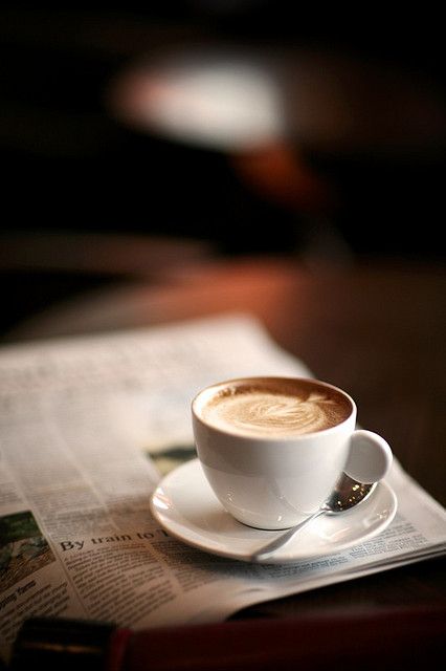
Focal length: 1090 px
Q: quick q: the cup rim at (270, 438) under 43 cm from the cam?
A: no
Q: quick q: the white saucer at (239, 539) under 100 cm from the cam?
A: yes
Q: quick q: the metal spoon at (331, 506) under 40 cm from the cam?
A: no
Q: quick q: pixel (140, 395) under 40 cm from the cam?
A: no
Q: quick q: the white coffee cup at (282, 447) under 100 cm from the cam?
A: yes
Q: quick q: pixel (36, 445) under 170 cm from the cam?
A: yes
